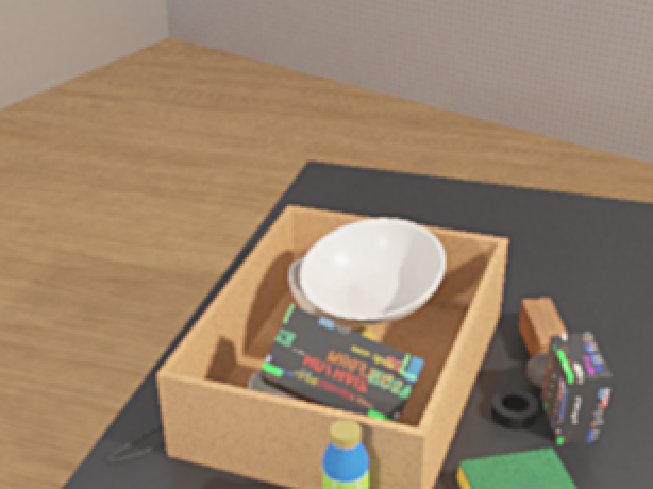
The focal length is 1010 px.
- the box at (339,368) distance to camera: 112.3 centimetres.
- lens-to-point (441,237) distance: 134.9 centimetres.
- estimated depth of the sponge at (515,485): 107.6 centimetres.
